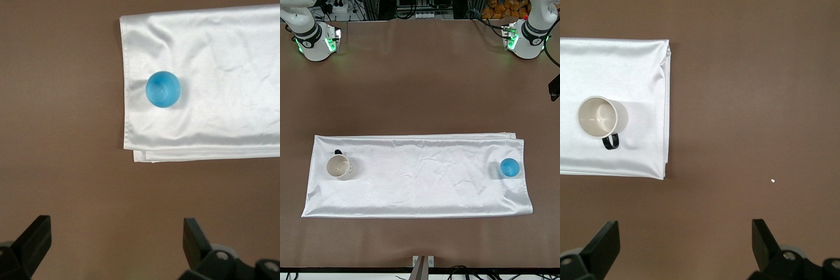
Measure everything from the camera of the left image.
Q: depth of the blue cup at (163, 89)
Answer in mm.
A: 468 mm
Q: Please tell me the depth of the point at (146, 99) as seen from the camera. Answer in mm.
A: 560 mm
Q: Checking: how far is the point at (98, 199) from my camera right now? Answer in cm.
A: 60.6 cm
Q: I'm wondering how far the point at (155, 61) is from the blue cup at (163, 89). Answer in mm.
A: 116 mm
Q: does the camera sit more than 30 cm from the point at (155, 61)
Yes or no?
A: yes
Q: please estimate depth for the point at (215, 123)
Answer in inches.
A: 22.3 in
